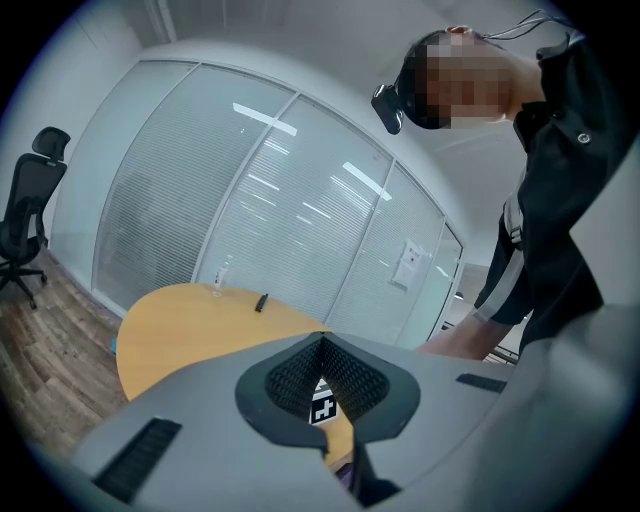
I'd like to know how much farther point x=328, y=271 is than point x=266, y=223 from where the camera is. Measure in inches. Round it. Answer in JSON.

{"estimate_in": 8}

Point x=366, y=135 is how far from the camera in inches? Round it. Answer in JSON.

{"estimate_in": 47}

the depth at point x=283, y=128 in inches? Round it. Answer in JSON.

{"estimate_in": 38}

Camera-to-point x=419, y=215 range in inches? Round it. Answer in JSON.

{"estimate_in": 61}

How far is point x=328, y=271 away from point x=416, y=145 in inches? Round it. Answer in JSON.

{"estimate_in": 75}

